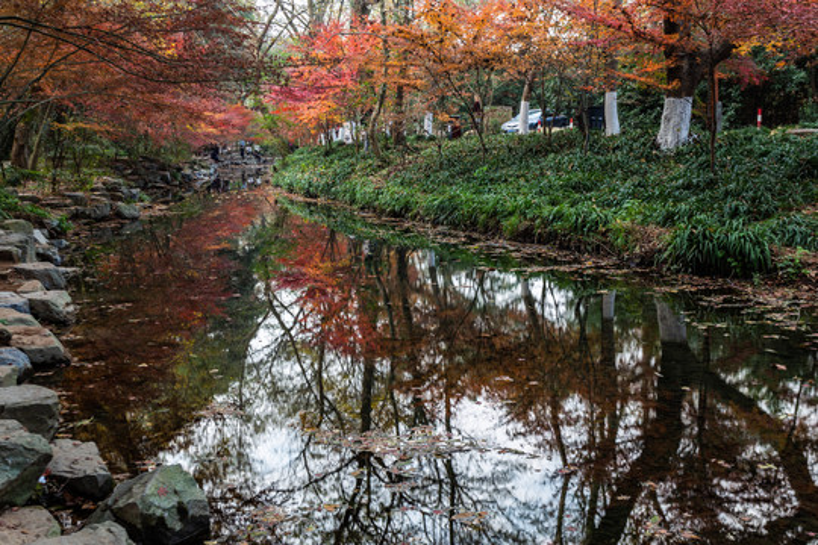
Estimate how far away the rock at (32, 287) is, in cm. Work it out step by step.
Endpoints: (16, 291), (44, 287)
Real size ≈ 37.4 cm
Apparent size = √((44 - 16)² + (291 - 287)²) = 28 px
Focal length ≈ 570 px
Distance = focal length × real size / apparent size = 570 × 37.4 / 28 = 761.4 cm
